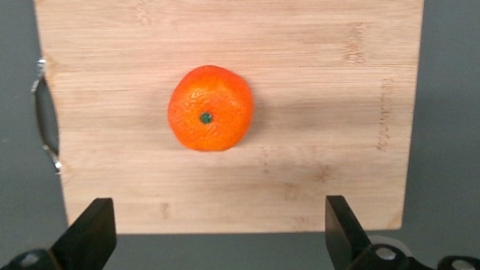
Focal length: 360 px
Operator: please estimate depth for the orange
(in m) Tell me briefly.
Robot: 0.273 m.
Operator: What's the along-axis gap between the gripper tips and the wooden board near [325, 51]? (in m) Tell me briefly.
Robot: Approximately 0.158 m.
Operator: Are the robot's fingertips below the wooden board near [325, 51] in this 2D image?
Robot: Yes.
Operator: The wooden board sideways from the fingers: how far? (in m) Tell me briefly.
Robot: My estimate is 0.081 m right.
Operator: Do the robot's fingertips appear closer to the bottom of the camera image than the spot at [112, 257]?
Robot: No.
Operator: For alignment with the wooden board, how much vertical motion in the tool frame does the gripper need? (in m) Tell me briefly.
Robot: Nudge it 0.077 m up.
